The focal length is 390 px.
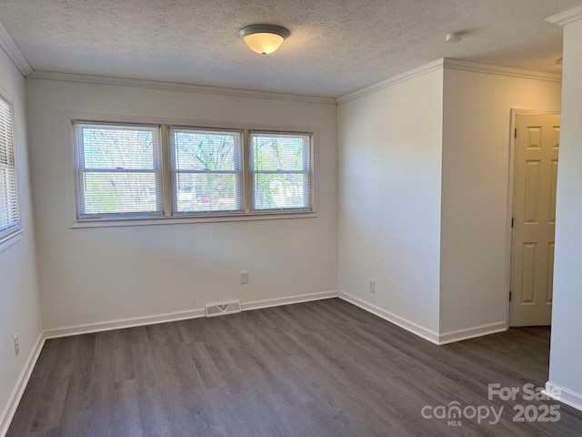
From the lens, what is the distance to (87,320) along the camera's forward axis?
3.75 meters

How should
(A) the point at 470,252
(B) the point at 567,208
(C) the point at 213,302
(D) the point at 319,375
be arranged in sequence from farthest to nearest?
1. (C) the point at 213,302
2. (A) the point at 470,252
3. (D) the point at 319,375
4. (B) the point at 567,208

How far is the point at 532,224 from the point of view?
143 inches

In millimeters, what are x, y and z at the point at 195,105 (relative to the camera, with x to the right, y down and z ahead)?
(-998, -1177, 4035)

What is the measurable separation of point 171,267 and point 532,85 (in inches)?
153

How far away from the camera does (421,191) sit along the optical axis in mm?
3518

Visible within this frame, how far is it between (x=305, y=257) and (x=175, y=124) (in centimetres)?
210

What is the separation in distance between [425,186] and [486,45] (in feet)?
3.89

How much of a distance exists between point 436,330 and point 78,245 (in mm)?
3386

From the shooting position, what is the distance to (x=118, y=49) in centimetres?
291

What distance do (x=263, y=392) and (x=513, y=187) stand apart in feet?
9.26

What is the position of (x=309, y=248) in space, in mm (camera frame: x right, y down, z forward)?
(226, 358, 4703)

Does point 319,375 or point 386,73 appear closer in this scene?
point 319,375

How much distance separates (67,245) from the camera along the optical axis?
3.66 m

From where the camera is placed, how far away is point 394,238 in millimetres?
3887

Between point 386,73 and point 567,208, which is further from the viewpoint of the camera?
point 386,73

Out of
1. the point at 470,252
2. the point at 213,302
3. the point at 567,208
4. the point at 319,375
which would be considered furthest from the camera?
the point at 213,302

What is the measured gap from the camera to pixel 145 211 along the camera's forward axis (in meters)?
3.92

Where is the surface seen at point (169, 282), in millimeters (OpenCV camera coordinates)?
(-1267, 669, 4051)

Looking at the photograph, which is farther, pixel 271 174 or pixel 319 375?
pixel 271 174

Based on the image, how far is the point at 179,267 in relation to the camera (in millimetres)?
4082

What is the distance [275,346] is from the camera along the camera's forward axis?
339cm

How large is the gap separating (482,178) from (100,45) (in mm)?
3264
